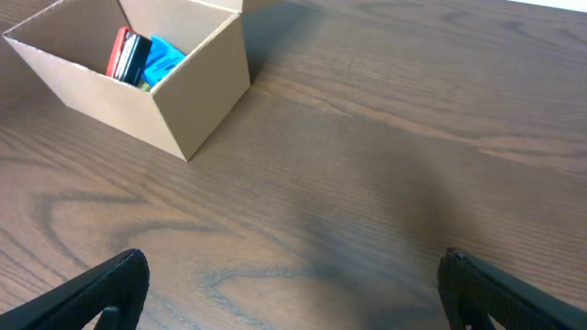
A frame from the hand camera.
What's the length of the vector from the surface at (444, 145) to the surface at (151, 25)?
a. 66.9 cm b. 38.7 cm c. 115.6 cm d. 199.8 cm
b

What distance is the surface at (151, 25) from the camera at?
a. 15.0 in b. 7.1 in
a

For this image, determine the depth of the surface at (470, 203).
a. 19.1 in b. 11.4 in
b

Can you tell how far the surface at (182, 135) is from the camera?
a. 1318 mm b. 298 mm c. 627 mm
b

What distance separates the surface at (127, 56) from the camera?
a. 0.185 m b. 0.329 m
b

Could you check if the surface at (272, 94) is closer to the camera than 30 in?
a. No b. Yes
b

